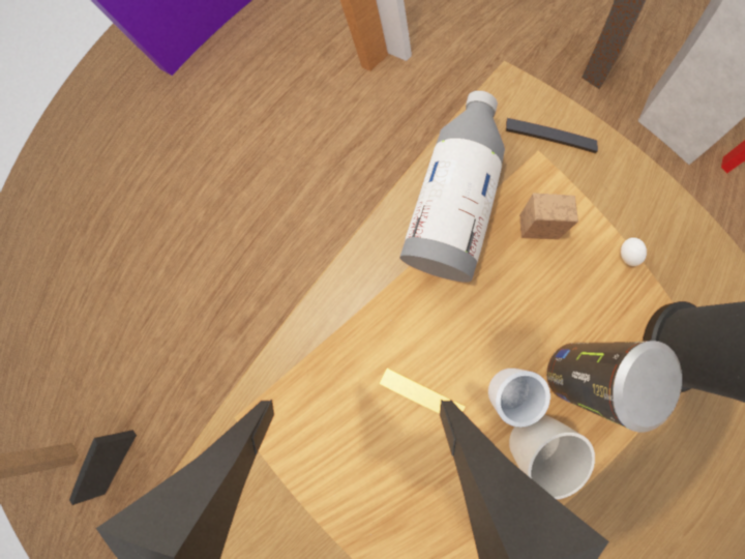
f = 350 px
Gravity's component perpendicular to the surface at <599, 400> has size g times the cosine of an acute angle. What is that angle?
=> 90°
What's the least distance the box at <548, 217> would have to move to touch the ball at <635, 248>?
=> 6.6 cm
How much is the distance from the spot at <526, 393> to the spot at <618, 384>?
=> 13.3 cm
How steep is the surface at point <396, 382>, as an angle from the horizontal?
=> 0°
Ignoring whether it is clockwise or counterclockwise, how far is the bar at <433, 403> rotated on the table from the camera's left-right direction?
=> 27°
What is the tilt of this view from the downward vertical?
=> 14°
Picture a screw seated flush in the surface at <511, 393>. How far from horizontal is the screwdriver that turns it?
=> 90°
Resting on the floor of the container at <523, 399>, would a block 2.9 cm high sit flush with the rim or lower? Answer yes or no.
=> yes
